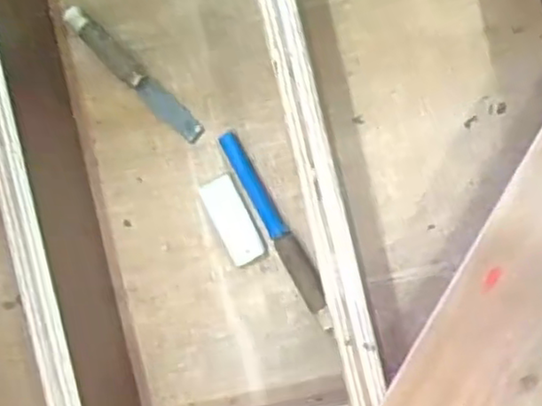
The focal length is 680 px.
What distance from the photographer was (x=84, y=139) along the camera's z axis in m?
0.80

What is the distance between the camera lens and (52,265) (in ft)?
2.21

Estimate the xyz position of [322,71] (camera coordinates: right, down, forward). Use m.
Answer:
(0.058, -0.149, 0.772)

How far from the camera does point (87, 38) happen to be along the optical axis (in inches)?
30.69

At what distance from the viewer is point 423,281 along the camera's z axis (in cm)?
77.2

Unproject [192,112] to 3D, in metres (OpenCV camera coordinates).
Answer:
(-0.090, -0.104, 0.789)

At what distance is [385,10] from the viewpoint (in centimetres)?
76.4

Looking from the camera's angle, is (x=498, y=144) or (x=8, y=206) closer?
(x=8, y=206)

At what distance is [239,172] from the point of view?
2.567ft

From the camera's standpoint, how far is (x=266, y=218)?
775 millimetres

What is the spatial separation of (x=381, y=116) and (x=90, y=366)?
41.7cm

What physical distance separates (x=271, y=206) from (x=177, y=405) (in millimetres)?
261

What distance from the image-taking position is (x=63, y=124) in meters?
0.77

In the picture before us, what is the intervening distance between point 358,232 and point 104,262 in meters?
0.30

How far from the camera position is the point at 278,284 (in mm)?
800

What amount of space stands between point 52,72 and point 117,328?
0.978 ft

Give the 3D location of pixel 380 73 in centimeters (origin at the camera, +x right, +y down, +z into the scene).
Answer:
(12.4, -14.7, 77.1)

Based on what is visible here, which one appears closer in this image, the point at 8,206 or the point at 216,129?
the point at 8,206

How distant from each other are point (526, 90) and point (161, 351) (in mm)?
513

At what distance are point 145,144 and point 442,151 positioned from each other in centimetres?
34.0
